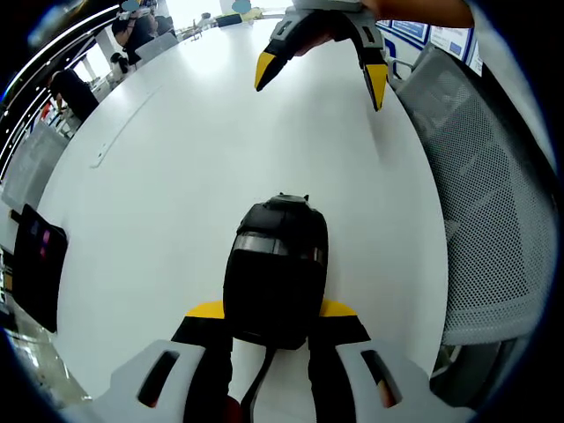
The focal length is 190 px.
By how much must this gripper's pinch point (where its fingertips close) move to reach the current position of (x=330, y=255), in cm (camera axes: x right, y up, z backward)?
(4.2, 2.4, -3.8)

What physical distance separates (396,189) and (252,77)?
33.5cm

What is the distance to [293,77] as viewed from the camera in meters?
0.287

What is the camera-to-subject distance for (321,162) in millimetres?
195

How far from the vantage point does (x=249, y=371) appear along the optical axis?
11.5 centimetres

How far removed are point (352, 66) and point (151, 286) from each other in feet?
1.819

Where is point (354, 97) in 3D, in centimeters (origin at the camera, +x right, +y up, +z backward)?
(13.1, 20.0, -25.1)

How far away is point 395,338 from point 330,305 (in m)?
0.099

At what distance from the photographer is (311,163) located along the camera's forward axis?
195 mm

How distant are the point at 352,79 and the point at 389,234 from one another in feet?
1.055

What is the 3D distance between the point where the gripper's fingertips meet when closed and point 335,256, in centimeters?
6.4

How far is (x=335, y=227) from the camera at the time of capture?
0.163 metres

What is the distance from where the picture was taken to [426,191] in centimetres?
17.1

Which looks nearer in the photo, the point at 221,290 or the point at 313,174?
the point at 221,290

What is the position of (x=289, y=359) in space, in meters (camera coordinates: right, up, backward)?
(0.010, -0.118, -0.118)

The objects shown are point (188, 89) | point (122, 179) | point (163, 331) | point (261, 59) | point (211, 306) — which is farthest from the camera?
point (188, 89)

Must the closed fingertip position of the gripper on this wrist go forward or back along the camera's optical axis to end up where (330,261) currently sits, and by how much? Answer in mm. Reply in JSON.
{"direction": "forward", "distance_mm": 36}

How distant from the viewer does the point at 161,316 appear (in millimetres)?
136

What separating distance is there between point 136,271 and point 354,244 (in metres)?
0.228

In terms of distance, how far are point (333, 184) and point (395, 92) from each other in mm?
303

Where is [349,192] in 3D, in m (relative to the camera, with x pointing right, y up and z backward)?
(0.072, 0.023, -0.177)

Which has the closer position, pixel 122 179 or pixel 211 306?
pixel 211 306

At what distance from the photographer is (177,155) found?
0.219 m

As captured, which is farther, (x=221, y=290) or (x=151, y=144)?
(x=151, y=144)

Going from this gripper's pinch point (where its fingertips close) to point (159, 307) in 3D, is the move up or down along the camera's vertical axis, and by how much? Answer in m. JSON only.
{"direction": "down", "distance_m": 0.032}

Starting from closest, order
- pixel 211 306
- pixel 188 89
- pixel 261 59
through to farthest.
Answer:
pixel 211 306 < pixel 261 59 < pixel 188 89

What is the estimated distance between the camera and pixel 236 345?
0.126 meters
